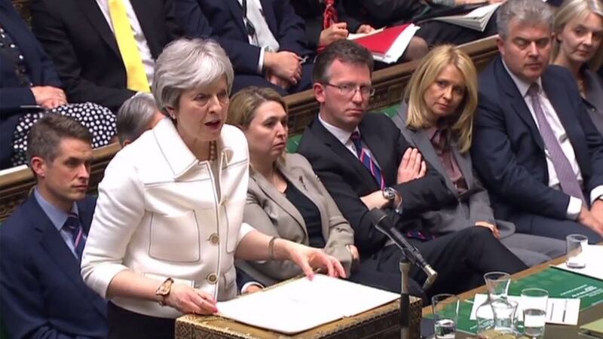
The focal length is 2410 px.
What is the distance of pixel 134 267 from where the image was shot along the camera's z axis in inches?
225

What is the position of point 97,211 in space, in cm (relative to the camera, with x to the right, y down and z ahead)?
(-47, 10, 560)

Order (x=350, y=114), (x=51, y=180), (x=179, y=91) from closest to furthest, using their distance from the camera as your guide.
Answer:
(x=179, y=91)
(x=51, y=180)
(x=350, y=114)

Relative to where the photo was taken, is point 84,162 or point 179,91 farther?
point 84,162

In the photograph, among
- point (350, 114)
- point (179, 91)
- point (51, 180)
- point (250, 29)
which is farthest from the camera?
point (250, 29)

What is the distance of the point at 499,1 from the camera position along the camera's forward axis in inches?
464

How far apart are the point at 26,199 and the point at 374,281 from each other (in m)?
1.17

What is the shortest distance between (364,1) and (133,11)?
2267mm

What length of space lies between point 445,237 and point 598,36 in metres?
2.37

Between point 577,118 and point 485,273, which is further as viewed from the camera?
point 577,118

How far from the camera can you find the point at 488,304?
20.0 ft

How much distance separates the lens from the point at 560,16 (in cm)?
1030

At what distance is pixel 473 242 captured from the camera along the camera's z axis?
8195 mm

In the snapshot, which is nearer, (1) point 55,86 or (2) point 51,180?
(2) point 51,180

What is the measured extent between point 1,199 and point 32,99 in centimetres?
81

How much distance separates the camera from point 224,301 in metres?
5.65

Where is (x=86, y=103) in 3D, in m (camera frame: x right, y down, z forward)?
(-0.75, -0.23, 8.37)

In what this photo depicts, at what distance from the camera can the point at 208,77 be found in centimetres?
563

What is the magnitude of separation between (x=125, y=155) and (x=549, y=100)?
14.5 ft

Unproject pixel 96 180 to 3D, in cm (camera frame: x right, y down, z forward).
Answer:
(-68, 4, 799)

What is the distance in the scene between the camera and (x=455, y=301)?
587cm

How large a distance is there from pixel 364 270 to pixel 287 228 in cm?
57

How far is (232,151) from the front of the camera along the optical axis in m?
5.91
